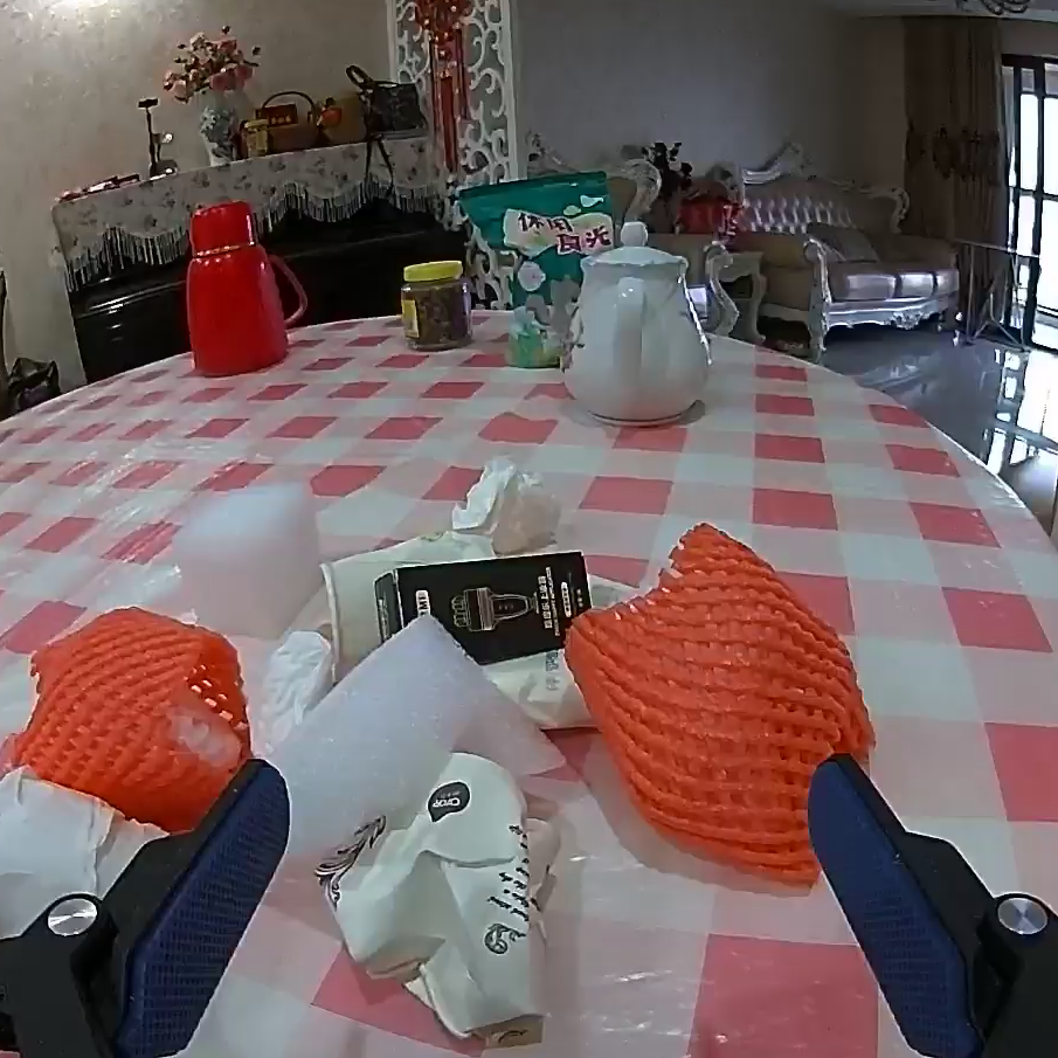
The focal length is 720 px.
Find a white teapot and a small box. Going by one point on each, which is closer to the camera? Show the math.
White teapot: pixel (634, 362), depth: about 54.8 cm
Small box: pixel (510, 604), depth: about 29.2 cm
Depths: 29.2 < 54.8
Closer: small box
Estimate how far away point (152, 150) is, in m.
2.12
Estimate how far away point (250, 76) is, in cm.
220.6
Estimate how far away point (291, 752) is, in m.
0.19
